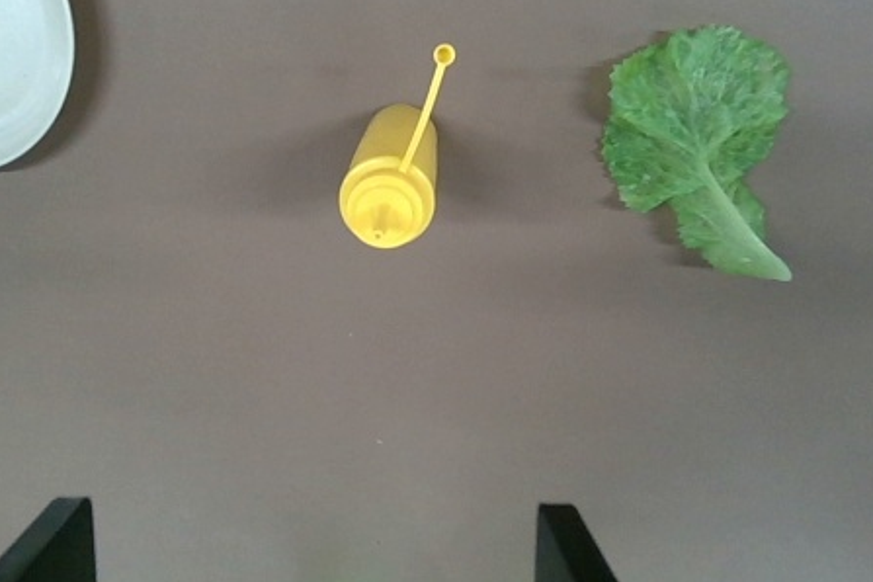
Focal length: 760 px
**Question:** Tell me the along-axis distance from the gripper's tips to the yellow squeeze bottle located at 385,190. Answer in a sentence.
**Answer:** Along the gripper's pointing direction, the yellow squeeze bottle located at 385,190 lies ahead of the fingertips by 20.3 cm.

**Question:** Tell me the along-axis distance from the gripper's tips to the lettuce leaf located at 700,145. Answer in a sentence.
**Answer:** Along the gripper's pointing direction, the lettuce leaf located at 700,145 lies ahead of the fingertips by 31.1 cm.

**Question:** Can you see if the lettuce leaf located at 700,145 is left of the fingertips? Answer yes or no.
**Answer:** No

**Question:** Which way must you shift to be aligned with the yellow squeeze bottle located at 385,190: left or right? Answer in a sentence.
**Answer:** In the photo, the yellow squeeze bottle located at 385,190 is found to the right of the gripper.

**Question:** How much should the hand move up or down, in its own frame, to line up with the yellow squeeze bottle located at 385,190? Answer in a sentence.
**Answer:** The gripper's vertical error to the yellow squeeze bottle located at 385,190, expressed in its own frame, is 6.3 cm up.

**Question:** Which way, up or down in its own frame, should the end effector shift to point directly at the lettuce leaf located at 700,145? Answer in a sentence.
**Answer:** To aim directly at the lettuce leaf located at 700,145, the end effector must shift, in its own frame, up.

